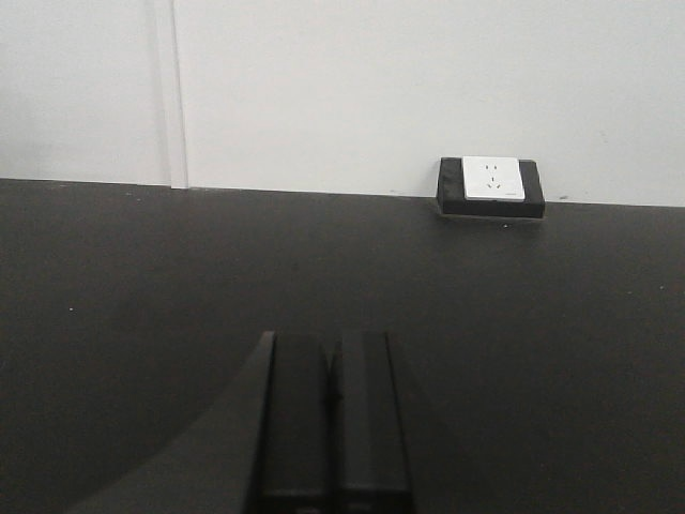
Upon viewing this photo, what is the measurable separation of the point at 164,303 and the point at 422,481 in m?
0.47

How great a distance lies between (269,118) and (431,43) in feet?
0.87

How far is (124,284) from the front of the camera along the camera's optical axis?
0.54m

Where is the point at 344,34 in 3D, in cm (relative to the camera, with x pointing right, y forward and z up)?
(1.4, 76.7, 28.5)

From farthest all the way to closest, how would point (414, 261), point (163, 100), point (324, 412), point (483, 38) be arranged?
point (163, 100), point (483, 38), point (414, 261), point (324, 412)

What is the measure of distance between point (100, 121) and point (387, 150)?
17.93 inches

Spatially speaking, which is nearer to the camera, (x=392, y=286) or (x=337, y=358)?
(x=337, y=358)

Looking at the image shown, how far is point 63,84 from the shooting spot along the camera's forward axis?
2.653 feet

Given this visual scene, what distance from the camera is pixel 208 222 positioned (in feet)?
2.36

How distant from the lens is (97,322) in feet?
1.55

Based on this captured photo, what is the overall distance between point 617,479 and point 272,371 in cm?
31.5

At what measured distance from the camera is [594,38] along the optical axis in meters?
0.75

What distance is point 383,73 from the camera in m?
0.79

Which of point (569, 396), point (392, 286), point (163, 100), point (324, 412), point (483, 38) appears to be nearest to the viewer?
point (324, 412)

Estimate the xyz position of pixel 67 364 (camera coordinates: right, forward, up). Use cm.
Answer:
(-20.9, 41.4, -10.4)

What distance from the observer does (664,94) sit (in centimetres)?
77.7

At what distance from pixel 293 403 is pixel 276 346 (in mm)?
19

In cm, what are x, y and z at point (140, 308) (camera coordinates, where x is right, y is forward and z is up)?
(-18.3, 49.8, -7.3)

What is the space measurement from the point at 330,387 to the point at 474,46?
2.487 feet

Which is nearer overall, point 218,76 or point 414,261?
point 414,261

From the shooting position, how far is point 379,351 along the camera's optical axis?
10.7 centimetres

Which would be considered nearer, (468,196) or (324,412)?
(324,412)

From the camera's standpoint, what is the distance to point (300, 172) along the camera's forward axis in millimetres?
856
